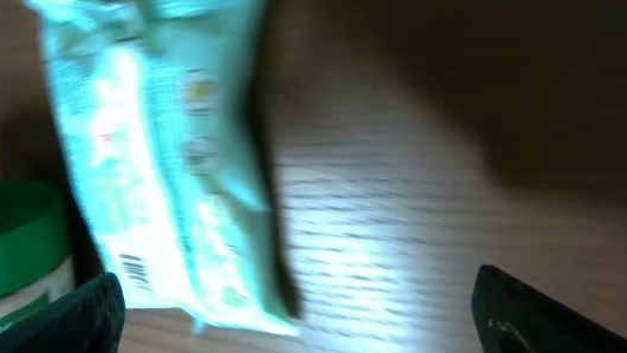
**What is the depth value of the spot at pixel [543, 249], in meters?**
0.126 meters

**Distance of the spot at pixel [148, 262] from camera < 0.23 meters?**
yes

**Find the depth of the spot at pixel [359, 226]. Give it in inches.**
5.5 inches

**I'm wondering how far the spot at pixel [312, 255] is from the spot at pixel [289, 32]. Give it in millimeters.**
82 millimeters

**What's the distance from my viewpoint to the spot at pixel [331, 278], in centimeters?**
14.9 centimeters

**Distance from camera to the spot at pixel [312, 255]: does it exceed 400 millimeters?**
no

